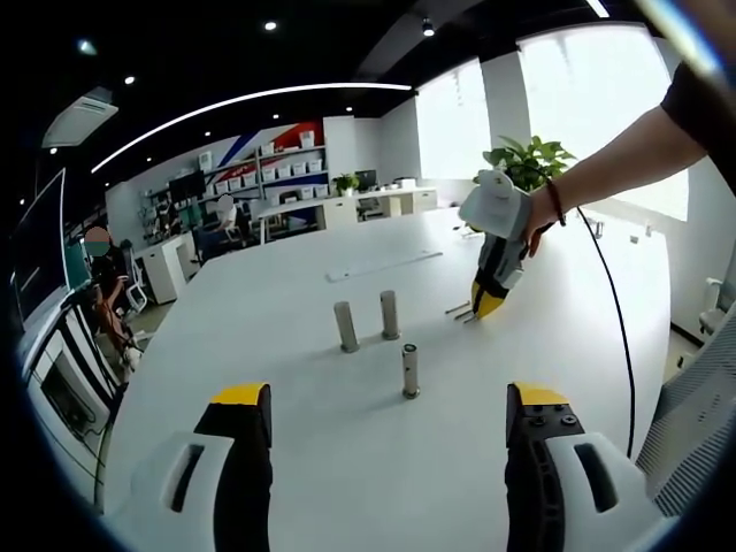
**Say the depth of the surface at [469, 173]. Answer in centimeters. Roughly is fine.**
approximately 324 cm

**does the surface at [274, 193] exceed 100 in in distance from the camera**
yes

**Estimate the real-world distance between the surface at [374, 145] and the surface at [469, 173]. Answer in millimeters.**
approximately 3050 mm

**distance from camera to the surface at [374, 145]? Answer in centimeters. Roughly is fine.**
approximately 530 cm

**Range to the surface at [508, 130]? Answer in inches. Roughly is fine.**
approximately 87 in

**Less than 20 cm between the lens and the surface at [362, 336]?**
no

